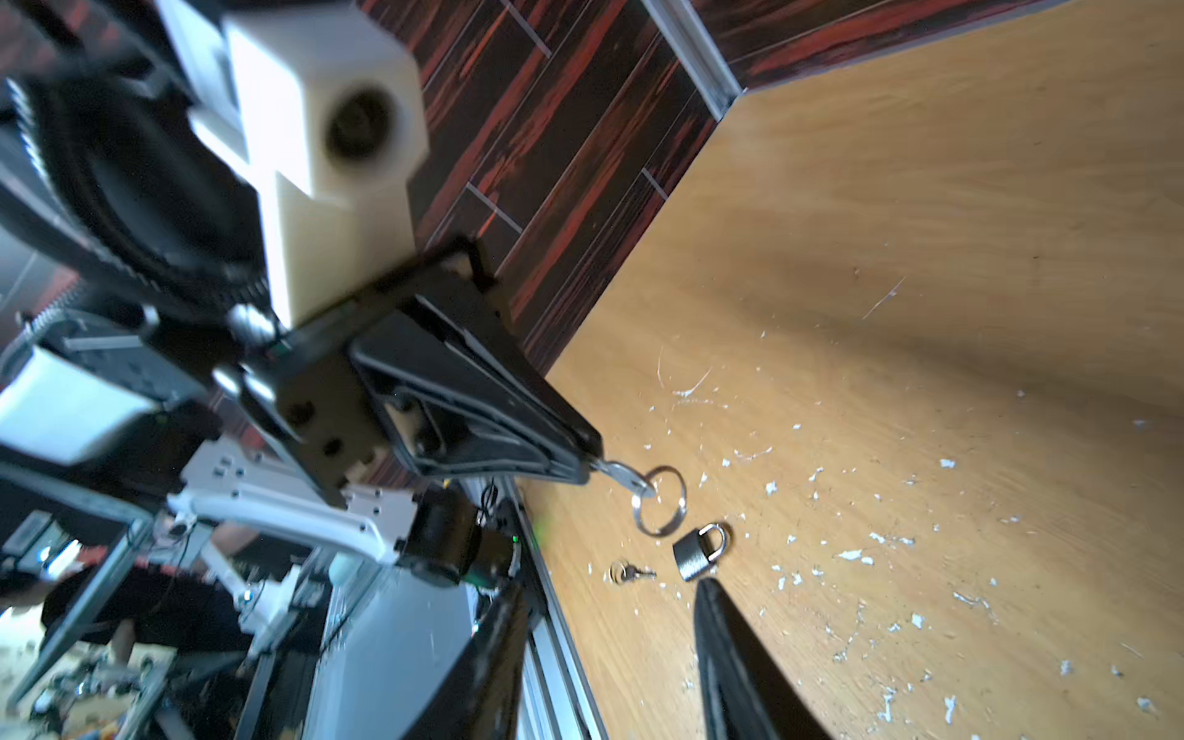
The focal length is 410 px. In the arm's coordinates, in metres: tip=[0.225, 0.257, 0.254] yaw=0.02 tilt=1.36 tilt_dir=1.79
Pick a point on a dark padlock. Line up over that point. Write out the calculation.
Dark padlock: pixel (697, 556)
Spot straight below the gripper: (921, 728)
Error right in the picture ~ -0.111 m
Error up in the picture ~ 0.114 m
Picture right, in the arm's axes = (cos(yaw), sin(yaw)) = (cos(0.02), sin(0.02)) = (1.000, 0.020)
Picture up, in the arm's axes = (-sin(yaw), cos(yaw)) = (-0.020, 1.000)
Move = error right * picture right + error up * picture up = -0.111 * (1.000, 0.020) + 0.114 * (-0.020, 1.000) = (-0.113, 0.112) m
Goal = tip + move = (0.225, 0.257) + (-0.113, 0.112) = (0.112, 0.369) m
Length of the move = sqrt((-0.113)**2 + 0.112**2) = 0.159 m
Lined up before the move (within 0.02 m)? 0.159 >= 0.02, so no
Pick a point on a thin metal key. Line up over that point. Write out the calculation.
Thin metal key: pixel (622, 571)
Spot straight below the gripper: (921, 728)
Error right in the picture ~ -0.203 m
Error up in the picture ~ 0.131 m
Picture right, in the arm's axes = (cos(yaw), sin(yaw)) = (cos(0.02), sin(0.02)) = (1.000, 0.020)
Picture up, in the arm's axes = (-sin(yaw), cos(yaw)) = (-0.020, 1.000)
Move = error right * picture right + error up * picture up = -0.203 * (1.000, 0.020) + 0.131 * (-0.020, 1.000) = (-0.206, 0.127) m
Goal = tip + move = (0.225, 0.257) + (-0.206, 0.127) = (0.019, 0.384) m
Length of the move = sqrt((-0.206)**2 + 0.127**2) = 0.242 m
Lined up before the move (within 0.02 m)? 0.242 >= 0.02, so no
